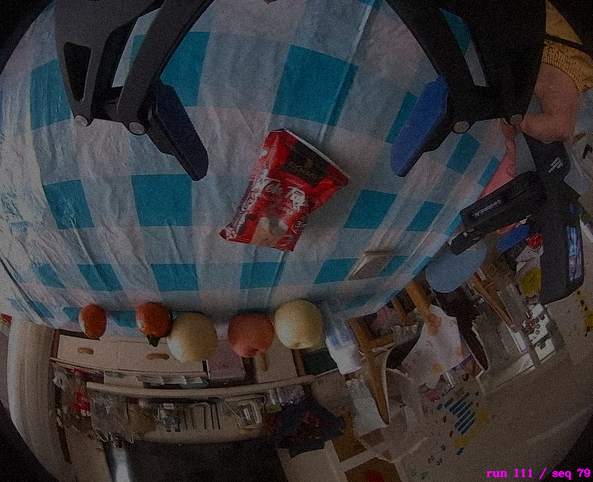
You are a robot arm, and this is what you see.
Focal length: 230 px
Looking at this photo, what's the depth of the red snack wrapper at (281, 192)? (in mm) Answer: 187 millimetres or so.
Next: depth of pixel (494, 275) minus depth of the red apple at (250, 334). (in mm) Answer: Just about 2211 millimetres.
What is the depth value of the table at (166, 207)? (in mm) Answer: 179 millimetres, roughly.
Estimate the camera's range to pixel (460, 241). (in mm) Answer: 191 millimetres, roughly.
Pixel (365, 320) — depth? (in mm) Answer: It's roughly 1904 millimetres from the lens.
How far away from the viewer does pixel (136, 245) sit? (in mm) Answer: 195 millimetres, roughly.
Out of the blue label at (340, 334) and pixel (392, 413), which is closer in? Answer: The blue label at (340, 334) is nearer.
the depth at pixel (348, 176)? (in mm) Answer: 199 millimetres.
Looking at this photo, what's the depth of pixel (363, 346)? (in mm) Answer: Roughly 1247 millimetres.
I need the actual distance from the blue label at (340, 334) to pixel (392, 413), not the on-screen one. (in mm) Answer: They're about 1391 millimetres apart.
